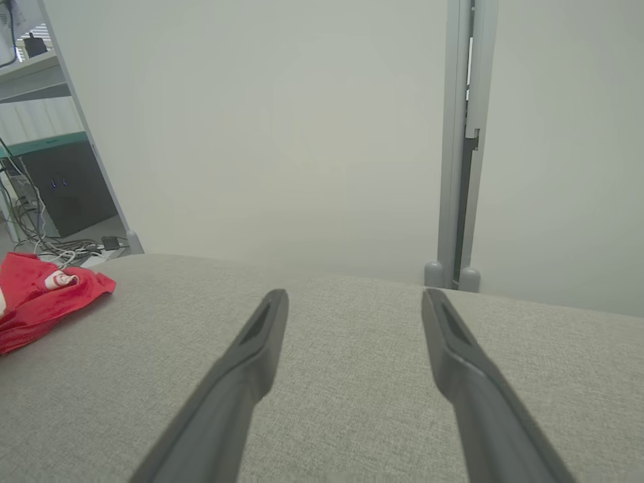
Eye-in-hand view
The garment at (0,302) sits 36 cm from the camera.
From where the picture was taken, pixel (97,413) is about 25 cm away.
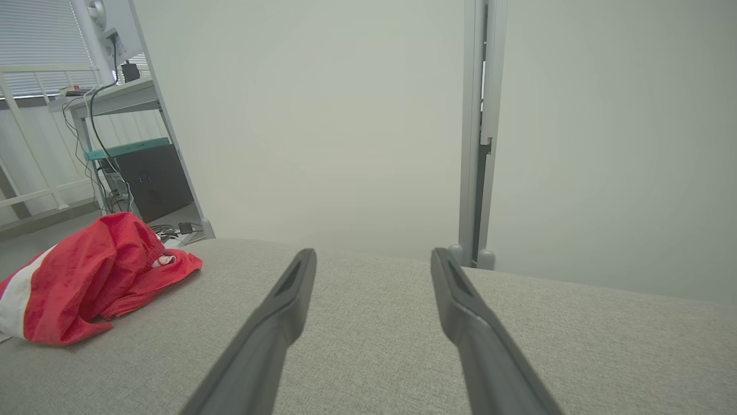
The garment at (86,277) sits 32 cm from the camera.
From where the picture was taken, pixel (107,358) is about 30 cm away.
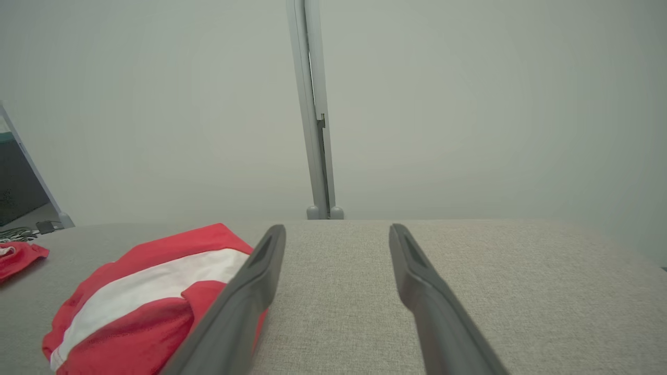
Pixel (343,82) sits 61 cm from the camera.
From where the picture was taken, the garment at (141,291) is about 19 cm away.
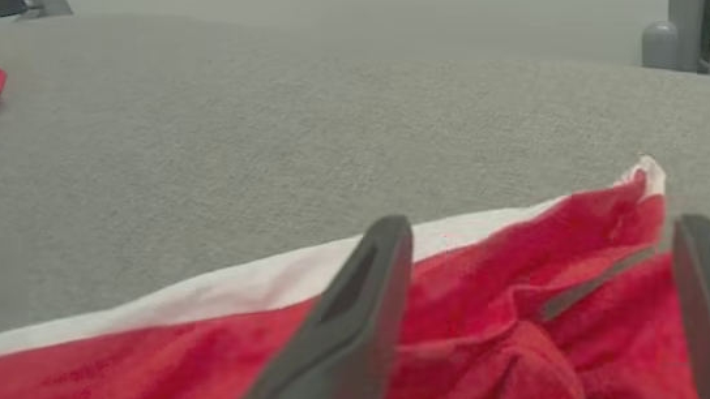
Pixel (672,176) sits 26 cm from the camera.
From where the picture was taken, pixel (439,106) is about 35 cm away.
